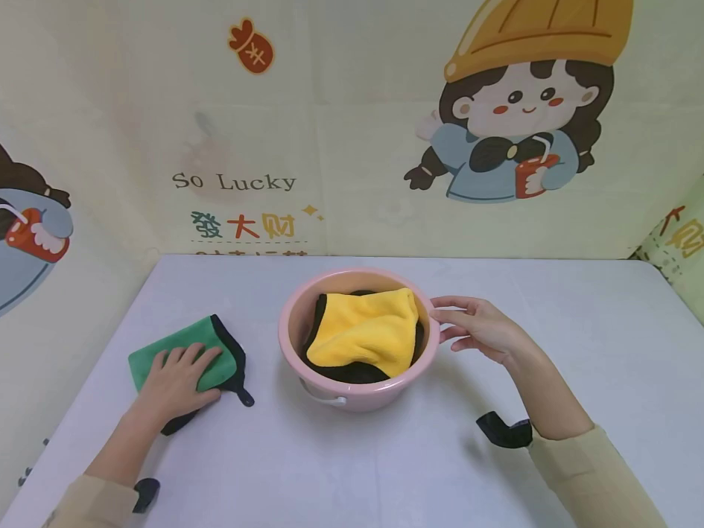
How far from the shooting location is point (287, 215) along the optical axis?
0.637 meters

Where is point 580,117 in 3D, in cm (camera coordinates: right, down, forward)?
(32.4, -23.1, 49.6)

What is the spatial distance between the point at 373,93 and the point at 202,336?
0.478 m

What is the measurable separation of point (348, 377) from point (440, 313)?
16.4 centimetres

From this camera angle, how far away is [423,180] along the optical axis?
0.580m

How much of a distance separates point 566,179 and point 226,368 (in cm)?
62.9

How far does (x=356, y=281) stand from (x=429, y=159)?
25.0 centimetres

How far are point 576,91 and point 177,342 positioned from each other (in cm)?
70.8

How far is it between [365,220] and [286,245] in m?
0.173

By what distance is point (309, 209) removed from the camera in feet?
2.045

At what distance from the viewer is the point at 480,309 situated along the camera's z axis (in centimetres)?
41.3

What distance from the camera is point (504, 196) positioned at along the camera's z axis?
23.20 inches

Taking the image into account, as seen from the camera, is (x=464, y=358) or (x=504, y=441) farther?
(x=464, y=358)

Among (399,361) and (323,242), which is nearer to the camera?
(399,361)

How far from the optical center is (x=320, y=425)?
1.572ft

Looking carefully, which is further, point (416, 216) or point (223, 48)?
point (416, 216)

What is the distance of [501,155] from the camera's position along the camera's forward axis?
1.746 feet

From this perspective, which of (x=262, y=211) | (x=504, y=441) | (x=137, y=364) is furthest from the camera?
(x=262, y=211)

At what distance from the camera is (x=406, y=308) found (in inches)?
17.12

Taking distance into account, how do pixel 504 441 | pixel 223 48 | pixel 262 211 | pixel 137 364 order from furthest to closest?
1. pixel 262 211
2. pixel 137 364
3. pixel 223 48
4. pixel 504 441

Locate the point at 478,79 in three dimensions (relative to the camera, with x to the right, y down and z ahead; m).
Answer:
(0.165, -0.268, 0.453)

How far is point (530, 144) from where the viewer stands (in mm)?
522

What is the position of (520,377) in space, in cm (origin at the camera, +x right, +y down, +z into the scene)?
(18.1, 13.6, 37.4)
